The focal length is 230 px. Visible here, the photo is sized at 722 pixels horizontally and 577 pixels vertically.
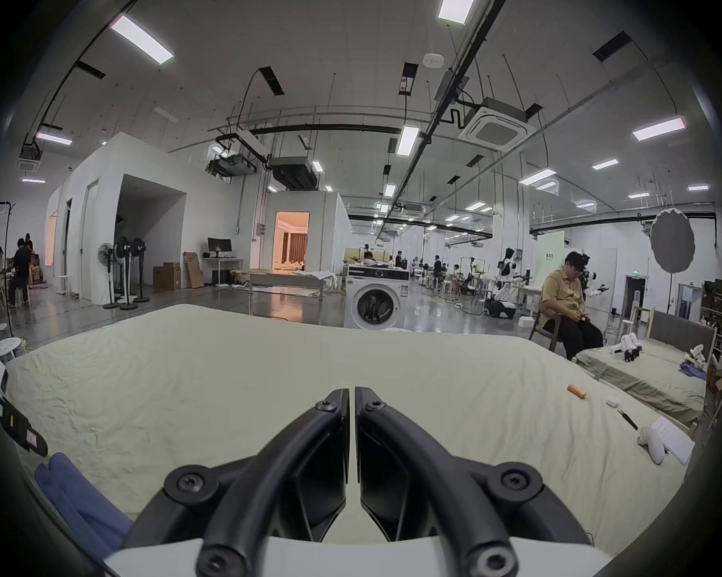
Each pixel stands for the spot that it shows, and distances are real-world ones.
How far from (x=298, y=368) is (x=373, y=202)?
884.3 centimetres

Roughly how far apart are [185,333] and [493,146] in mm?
4699

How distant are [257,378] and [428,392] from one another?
1.436 ft

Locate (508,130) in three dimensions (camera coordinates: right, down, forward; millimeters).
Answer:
(2305, -2473, 2459)

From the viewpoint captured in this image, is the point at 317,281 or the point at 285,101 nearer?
the point at 317,281

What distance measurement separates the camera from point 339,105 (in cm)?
443.1

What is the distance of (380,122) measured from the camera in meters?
5.146

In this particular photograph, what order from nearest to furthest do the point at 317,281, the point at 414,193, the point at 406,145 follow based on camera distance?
the point at 317,281
the point at 406,145
the point at 414,193

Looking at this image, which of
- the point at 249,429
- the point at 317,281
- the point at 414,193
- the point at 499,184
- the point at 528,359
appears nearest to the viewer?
the point at 249,429

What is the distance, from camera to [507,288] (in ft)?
13.981

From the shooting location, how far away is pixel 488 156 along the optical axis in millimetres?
6289

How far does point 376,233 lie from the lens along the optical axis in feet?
26.099

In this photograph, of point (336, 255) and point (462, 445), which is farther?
point (336, 255)

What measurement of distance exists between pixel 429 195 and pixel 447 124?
146.84 inches

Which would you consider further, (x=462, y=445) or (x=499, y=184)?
(x=499, y=184)

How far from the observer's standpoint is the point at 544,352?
2.596 ft

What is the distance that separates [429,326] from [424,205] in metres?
6.658

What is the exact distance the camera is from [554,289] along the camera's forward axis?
5.438 feet

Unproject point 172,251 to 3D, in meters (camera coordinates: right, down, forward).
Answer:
(-4.452, -0.902, 4.071)

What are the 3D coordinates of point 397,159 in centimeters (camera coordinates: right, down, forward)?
(145.9, -505.3, 786.4)

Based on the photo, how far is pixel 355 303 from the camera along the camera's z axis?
6.849ft

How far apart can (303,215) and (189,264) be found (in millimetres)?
3885

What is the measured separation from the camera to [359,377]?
0.581 metres
